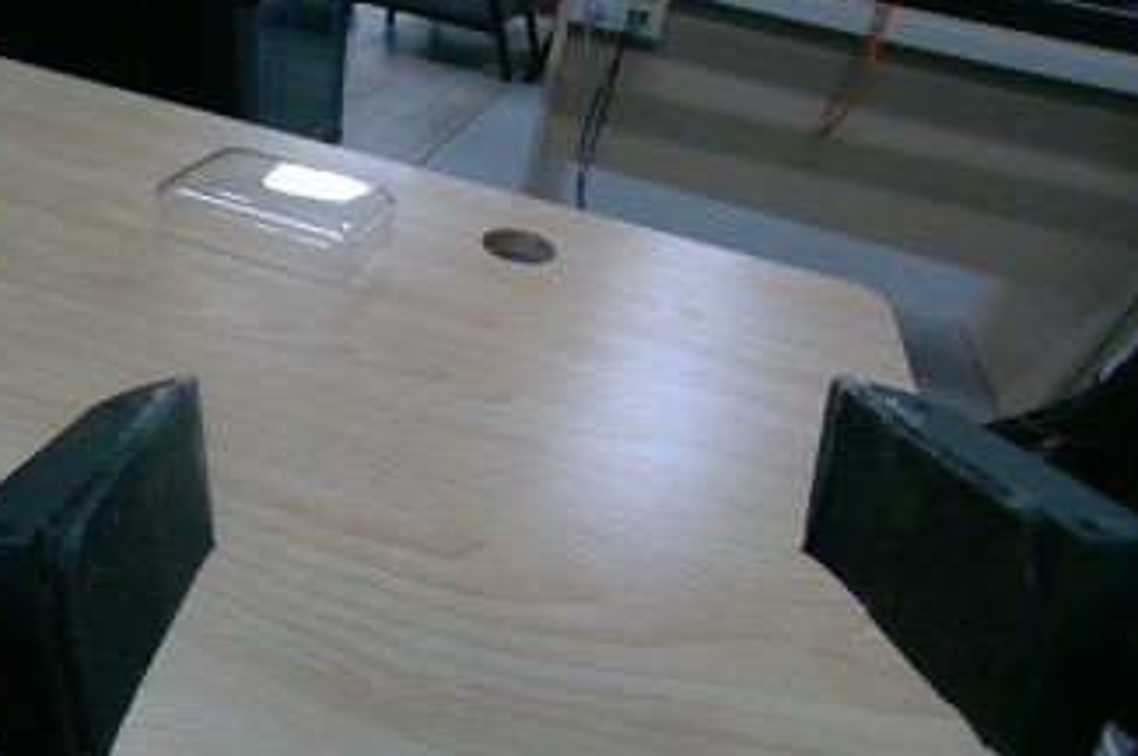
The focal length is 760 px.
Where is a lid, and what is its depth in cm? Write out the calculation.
Location: (278, 204)
Edges: (161, 183), (384, 241)
Size in pixels = √((384 - 161)² + (241 - 183)²) = 230 px
Real size ≈ 13.2 cm
Depth = focal length · real size / size in pixels = 760 · 13.2 / 230 = 43.6 cm
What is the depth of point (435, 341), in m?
0.40
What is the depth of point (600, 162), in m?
1.49
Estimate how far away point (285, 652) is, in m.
0.24
